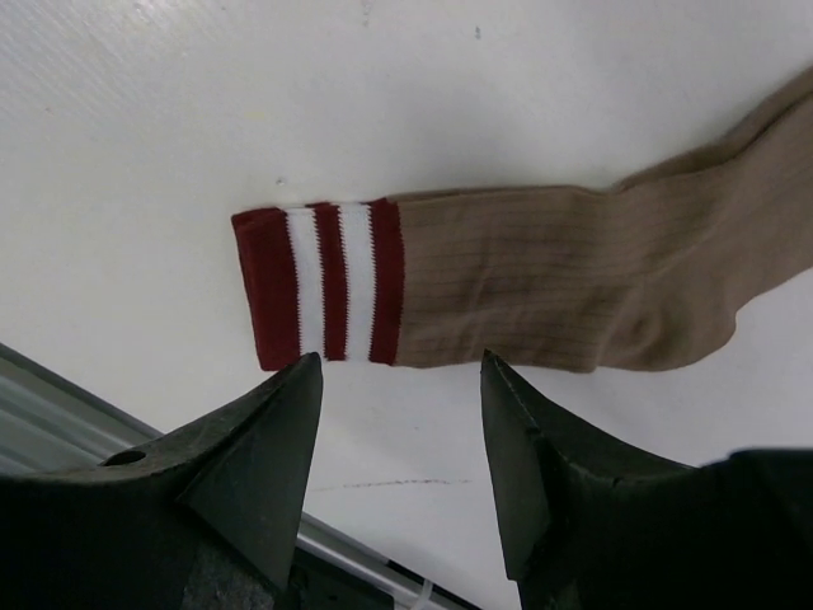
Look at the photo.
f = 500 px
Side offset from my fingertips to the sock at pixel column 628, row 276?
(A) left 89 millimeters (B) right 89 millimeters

B

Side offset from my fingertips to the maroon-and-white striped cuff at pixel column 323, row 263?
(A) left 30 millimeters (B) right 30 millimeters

A

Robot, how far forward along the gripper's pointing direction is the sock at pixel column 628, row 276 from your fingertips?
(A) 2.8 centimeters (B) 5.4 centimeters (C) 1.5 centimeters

B

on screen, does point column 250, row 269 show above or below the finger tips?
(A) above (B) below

A

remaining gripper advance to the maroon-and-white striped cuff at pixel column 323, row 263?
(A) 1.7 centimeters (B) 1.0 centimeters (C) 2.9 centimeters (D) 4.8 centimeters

D

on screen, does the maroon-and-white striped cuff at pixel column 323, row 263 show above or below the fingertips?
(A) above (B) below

A

